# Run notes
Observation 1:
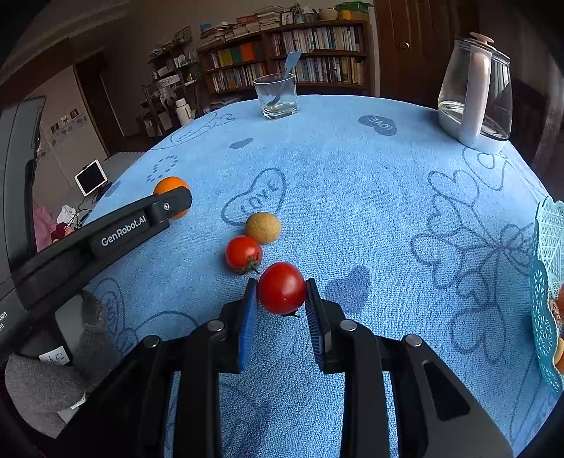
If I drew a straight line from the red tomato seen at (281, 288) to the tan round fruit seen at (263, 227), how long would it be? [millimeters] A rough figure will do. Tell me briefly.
roughly 66 millimeters

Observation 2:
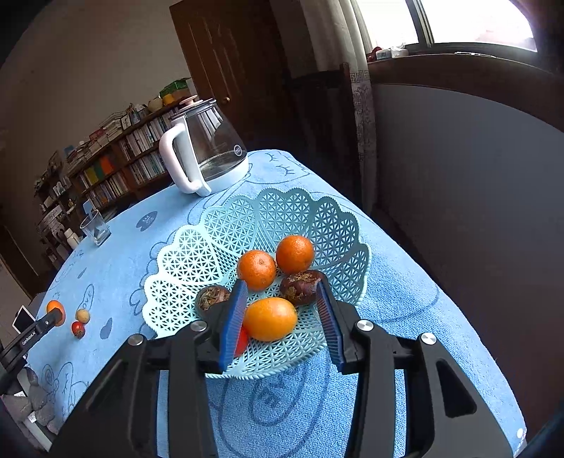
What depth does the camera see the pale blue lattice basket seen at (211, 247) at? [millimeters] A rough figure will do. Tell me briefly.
Estimated at 258 millimeters.

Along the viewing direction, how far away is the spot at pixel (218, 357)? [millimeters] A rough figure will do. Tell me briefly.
Roughly 66 millimeters.

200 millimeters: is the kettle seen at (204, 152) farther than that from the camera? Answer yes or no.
Yes

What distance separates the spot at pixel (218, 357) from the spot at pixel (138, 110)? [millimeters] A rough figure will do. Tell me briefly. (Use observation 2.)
It comes to 2006 millimeters.

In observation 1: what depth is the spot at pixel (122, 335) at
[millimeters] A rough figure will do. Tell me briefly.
About 131 millimeters from the camera.

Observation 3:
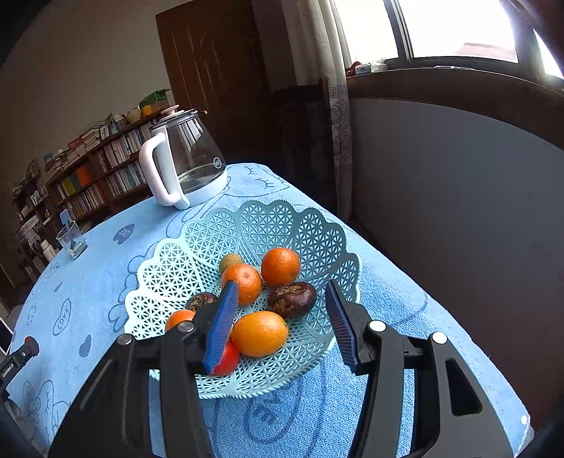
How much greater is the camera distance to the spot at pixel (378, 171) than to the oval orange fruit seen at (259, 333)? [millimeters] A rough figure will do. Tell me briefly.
Close to 701 millimeters.

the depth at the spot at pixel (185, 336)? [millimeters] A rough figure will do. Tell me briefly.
Estimated at 69 millimeters.

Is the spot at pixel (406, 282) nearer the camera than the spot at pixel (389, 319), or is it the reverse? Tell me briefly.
That's the spot at pixel (389, 319).

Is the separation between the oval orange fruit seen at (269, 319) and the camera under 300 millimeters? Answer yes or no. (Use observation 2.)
Yes

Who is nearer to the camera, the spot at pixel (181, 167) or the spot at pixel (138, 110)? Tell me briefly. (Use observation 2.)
Pretty sure it's the spot at pixel (181, 167).

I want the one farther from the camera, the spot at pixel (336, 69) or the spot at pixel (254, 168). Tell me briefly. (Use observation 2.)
Probably the spot at pixel (336, 69).

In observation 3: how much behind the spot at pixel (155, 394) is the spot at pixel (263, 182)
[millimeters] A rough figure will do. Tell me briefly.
Roughly 292 millimeters.

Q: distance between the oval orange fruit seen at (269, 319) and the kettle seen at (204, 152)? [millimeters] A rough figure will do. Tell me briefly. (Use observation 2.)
My estimate is 351 millimeters.

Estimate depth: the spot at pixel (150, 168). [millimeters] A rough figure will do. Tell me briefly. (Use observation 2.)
Depth: 1644 millimeters.

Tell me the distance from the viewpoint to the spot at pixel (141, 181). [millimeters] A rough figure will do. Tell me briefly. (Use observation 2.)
The camera is 1693 millimeters from the spot at pixel (141, 181).

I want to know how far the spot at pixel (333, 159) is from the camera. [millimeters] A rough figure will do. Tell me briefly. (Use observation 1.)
Roughly 233 millimeters from the viewpoint.

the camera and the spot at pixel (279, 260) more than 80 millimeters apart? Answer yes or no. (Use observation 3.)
Yes

